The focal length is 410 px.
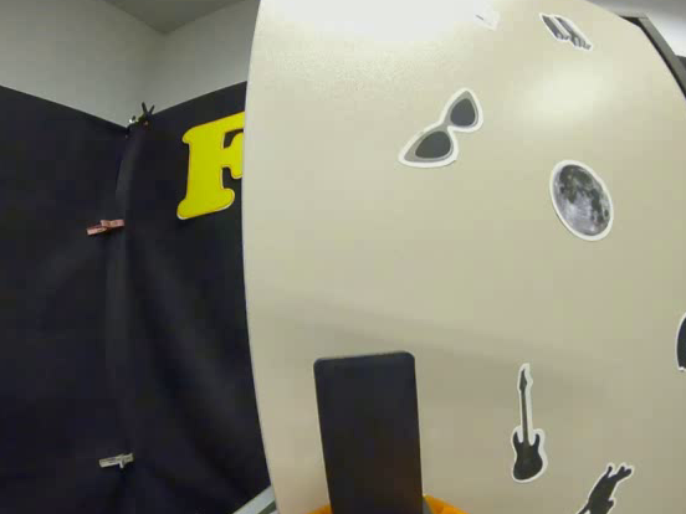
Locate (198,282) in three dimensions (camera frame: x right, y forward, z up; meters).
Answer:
(-0.319, 0.837, -0.055)

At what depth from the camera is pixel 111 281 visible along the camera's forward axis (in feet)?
2.804

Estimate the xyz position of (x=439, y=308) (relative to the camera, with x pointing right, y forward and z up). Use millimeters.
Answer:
(41, 163, -24)

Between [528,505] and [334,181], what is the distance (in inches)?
7.83

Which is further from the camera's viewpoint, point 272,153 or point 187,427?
point 187,427

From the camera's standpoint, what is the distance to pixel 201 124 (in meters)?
0.888

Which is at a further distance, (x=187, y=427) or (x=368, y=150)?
(x=187, y=427)

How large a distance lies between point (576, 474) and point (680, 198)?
0.183m

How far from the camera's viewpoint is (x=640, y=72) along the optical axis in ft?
0.589

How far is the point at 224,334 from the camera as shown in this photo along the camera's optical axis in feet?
2.679

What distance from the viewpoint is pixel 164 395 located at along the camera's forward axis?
2.656 ft

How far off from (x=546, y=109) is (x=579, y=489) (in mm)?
224

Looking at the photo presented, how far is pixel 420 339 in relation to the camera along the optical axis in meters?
0.161

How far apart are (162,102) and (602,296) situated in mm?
1139

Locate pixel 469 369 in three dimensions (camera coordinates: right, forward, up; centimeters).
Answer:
(5.4, 15.8, -5.4)

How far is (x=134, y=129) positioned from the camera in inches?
36.16

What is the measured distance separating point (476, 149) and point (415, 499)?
17.2cm

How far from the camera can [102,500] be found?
676 mm

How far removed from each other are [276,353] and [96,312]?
35.67 inches

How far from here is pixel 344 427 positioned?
5.20 inches
